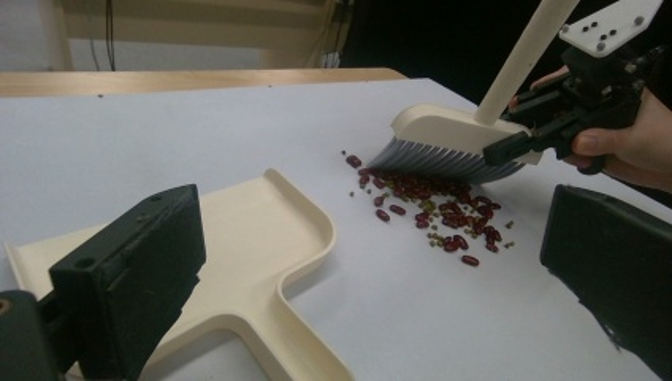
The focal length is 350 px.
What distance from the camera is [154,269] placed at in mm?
69

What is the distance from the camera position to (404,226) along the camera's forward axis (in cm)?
30.4

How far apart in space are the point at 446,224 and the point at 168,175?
0.244 metres

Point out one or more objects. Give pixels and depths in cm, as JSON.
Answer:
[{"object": "brush bristles", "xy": [442, 159], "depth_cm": 34.4}, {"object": "cream dustpan", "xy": [262, 238], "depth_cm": 24.4}]

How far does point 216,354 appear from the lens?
0.573ft

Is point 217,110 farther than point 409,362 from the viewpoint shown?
Yes

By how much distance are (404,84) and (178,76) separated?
401 millimetres

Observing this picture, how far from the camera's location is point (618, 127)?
0.297 metres

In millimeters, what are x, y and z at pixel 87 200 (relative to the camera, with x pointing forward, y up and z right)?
(231, -7, -168)

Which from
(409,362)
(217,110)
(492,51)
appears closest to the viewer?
(409,362)

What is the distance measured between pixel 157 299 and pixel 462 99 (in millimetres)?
699

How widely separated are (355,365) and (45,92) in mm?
376

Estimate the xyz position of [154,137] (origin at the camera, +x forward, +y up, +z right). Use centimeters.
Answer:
(30.9, 4.8, -16.4)

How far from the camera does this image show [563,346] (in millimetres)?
242

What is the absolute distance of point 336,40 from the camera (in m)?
1.810

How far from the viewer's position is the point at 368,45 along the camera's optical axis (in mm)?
1485

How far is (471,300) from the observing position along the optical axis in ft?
0.833

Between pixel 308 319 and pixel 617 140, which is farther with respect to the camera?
pixel 617 140
